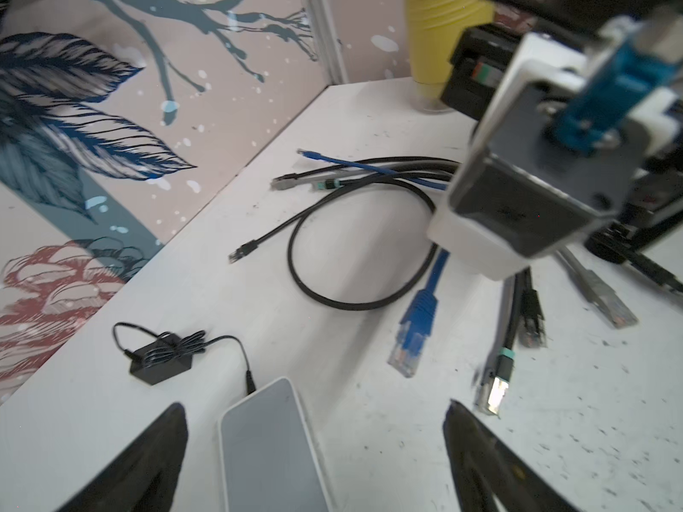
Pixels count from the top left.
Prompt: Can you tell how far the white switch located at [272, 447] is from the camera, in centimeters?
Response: about 20.9 cm

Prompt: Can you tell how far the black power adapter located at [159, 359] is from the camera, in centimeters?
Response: about 24.3 cm

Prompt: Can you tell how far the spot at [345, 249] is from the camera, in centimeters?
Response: about 34.0 cm

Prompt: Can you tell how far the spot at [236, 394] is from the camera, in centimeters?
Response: about 26.4 cm

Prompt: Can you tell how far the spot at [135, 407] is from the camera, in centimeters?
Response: about 28.4 cm

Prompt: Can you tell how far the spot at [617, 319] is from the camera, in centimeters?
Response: about 21.9 cm

